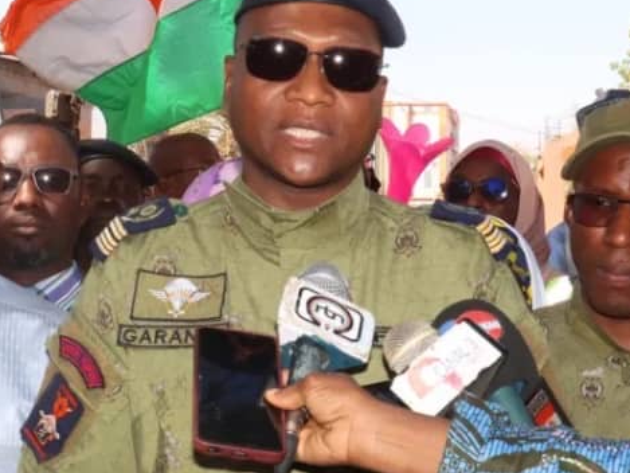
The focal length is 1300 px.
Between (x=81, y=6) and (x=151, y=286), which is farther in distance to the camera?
(x=81, y=6)

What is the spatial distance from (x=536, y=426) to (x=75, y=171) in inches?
123

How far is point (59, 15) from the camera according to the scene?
5.74 metres

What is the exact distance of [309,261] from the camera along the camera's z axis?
241cm

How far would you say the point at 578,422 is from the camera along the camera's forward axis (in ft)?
9.74

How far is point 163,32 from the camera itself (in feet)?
18.1

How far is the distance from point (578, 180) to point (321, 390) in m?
1.65

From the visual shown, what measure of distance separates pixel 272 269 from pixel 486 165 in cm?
321

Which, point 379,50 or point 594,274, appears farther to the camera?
point 594,274

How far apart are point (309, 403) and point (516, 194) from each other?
4.02m

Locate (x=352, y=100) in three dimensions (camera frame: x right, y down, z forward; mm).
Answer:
(69, -251, 2395)

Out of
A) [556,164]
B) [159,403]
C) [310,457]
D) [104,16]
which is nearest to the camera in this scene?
[310,457]

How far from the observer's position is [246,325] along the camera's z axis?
237 centimetres

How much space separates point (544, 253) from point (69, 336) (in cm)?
384

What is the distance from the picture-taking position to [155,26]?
5.61 m

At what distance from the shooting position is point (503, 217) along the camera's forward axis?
545 centimetres

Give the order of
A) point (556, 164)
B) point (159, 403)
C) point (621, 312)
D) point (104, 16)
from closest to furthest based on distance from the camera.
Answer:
point (159, 403), point (621, 312), point (104, 16), point (556, 164)

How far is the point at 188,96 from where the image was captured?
5.49 metres

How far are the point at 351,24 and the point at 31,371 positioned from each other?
118cm

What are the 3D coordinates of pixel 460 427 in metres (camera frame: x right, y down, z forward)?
(0.16, 0.21, 1.48)

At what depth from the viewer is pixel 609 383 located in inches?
118

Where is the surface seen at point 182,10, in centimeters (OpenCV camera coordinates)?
(-57, -97, 550)

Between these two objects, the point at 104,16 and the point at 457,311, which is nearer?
the point at 457,311
